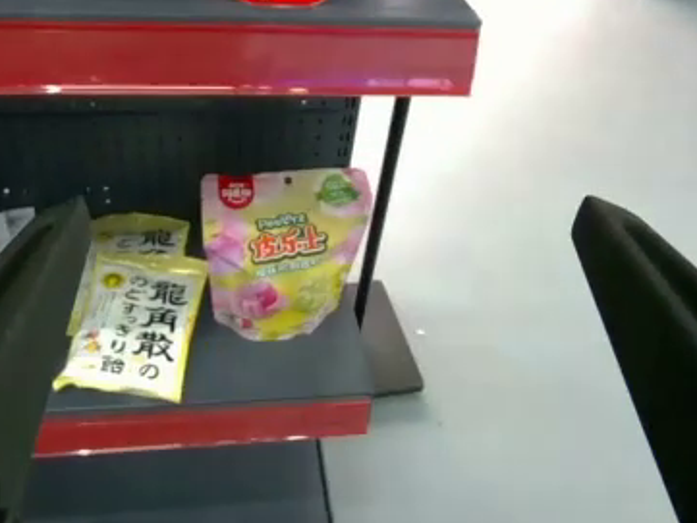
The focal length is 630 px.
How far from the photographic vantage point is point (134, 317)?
68.5 cm

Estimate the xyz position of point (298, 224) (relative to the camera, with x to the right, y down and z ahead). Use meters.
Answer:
(-0.050, -0.036, 0.635)

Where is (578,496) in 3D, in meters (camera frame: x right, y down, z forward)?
(0.426, 0.441, 1.261)

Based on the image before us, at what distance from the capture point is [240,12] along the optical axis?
1.167 feet

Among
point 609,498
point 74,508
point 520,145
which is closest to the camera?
point 74,508

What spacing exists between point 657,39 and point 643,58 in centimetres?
20.9

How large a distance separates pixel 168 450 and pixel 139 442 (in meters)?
0.406

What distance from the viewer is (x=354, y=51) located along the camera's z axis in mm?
373

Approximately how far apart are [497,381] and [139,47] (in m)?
1.205

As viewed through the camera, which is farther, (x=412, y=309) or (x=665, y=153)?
(x=665, y=153)

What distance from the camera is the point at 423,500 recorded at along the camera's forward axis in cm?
118.7

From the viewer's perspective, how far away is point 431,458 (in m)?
1.249

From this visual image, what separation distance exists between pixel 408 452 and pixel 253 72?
1019 millimetres

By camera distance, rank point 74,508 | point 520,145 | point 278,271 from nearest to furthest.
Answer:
point 278,271 → point 74,508 → point 520,145

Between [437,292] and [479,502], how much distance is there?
1.655ft

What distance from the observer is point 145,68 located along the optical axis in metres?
0.347

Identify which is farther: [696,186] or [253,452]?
[696,186]

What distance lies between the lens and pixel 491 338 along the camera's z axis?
4.873 feet

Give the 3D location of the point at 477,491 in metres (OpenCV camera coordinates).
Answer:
(0.236, 0.425, 1.226)

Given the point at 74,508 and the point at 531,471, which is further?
the point at 531,471

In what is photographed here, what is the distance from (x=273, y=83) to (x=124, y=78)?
0.085 metres

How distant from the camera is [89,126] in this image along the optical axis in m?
0.717

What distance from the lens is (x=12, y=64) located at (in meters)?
0.331
